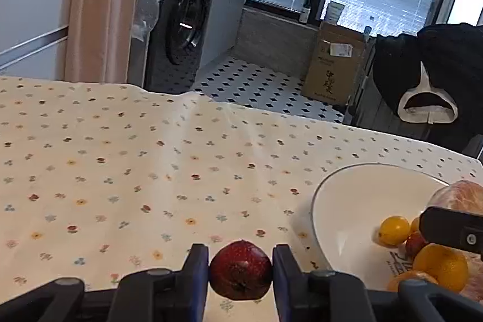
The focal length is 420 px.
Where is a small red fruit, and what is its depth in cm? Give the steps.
Pixel: (239, 267)
Edges: (240, 240), (240, 300)
Size in pixels = 300 − 240 = 60 px
True size ≈ 2.0 cm
Depth = focal length × true size / size in pixels = 420 × 2.0 / 60 = 14.0 cm
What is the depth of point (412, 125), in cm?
117.6
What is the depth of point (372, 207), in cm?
34.3
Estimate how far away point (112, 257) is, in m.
0.253
